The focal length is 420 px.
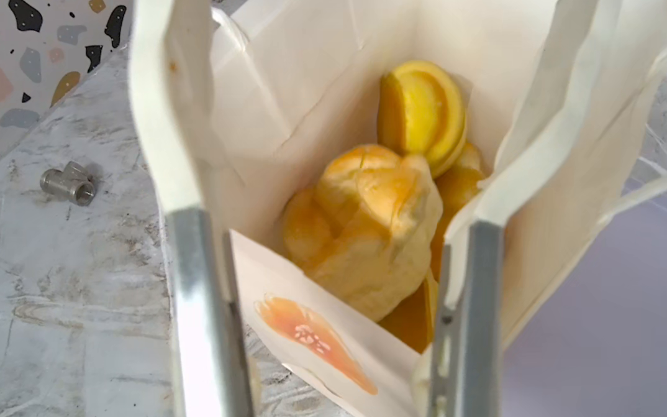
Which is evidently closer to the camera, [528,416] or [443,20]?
[443,20]

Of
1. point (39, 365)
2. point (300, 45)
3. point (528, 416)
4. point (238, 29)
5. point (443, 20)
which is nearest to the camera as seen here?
point (238, 29)

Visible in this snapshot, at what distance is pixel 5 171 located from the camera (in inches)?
19.78

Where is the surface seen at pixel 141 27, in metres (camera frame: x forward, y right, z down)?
(0.069, -0.030, -0.026)

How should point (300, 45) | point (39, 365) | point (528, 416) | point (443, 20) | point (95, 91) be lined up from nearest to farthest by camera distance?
point (300, 45) < point (443, 20) < point (528, 416) < point (39, 365) < point (95, 91)

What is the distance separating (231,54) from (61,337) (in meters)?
0.356

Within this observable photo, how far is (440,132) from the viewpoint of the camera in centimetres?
24.7

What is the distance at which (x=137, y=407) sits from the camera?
35.9 centimetres

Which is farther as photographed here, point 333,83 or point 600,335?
point 600,335

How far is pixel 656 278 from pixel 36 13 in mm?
751

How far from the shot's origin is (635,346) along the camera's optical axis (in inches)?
13.18

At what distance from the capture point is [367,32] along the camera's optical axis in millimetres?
228

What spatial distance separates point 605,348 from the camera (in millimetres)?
337

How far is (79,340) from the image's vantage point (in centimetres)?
39.4

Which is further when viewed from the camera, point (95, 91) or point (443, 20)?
point (95, 91)

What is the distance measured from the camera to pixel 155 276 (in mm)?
419

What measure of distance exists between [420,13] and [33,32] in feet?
1.771

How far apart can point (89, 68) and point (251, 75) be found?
1.907 ft

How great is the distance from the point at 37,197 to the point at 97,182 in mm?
67

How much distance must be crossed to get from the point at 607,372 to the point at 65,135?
2.015ft

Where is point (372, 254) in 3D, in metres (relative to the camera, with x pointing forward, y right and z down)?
(0.209, 0.020, 0.022)

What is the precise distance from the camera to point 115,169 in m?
0.488

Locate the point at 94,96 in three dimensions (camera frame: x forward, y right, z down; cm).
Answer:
(54.8, -29.6, -12.8)
